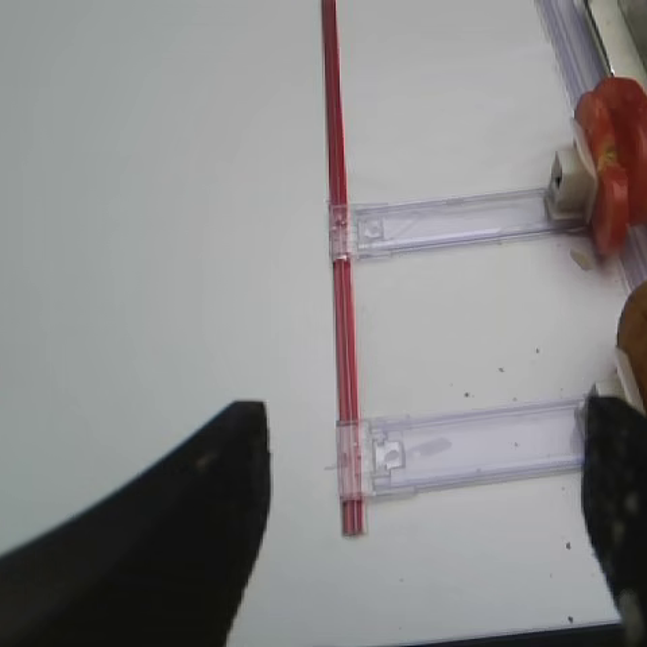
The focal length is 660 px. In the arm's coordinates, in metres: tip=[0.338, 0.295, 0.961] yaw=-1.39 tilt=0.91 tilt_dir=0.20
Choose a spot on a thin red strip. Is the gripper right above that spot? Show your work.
Thin red strip: at (337, 270)
Going straight down, the gripper lands at: (431, 588)
Error right in the picture ~ -0.053 m
Error up in the picture ~ 0.171 m
Picture right, in the arm's axes = (cos(yaw), sin(yaw)) = (cos(-1.39), sin(-1.39)) = (0.180, -0.984)
Picture up, in the arm's axes = (-sin(yaw), cos(yaw)) = (0.984, 0.180)
Move = error right * picture right + error up * picture up = -0.053 * (0.180, -0.984) + 0.171 * (0.984, 0.180) = (0.159, 0.083) m
New position = tip + move = (0.338, 0.295) + (0.159, 0.083) = (0.497, 0.378) m
Distance to move = sqrt(0.159**2 + 0.083**2) = 0.179 m
Lined up (within 0.02 m)? 0.179 >= 0.02, so no
